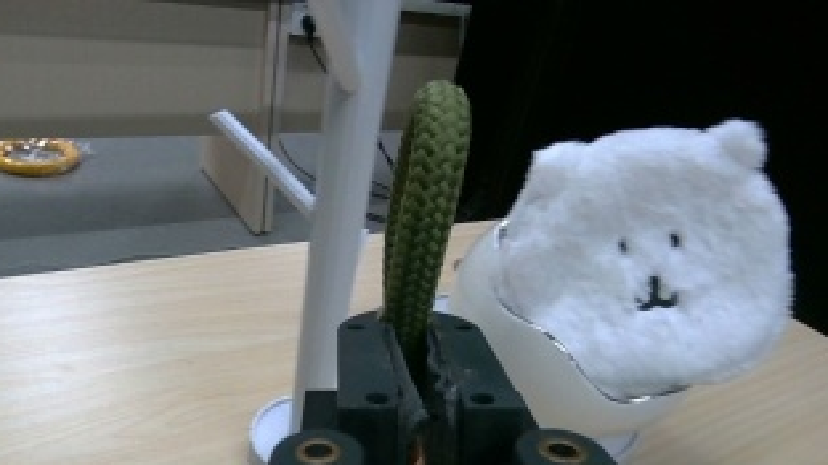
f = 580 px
**When the white fluffy toy is dragged toward the photo's centre, which side of it trails, left or right?**
right

**After a vertical flip of this frame, where would the white fluffy toy appear: right or left?**
right

